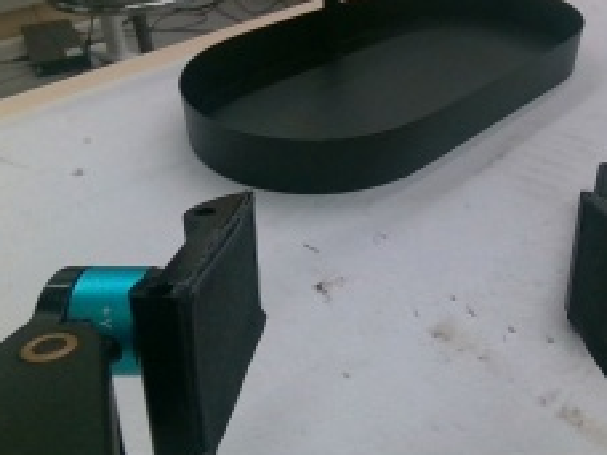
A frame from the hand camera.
Looking at point [445, 14] and point [485, 365], what sits nearer the lens is point [485, 365].
The range from the camera to point [6, 264] is 25.6 centimeters.
Comparing point [323, 27] with point [334, 115], the nearer to the camera is point [334, 115].
The range from the camera to point [139, 166] is 31.3 centimeters.
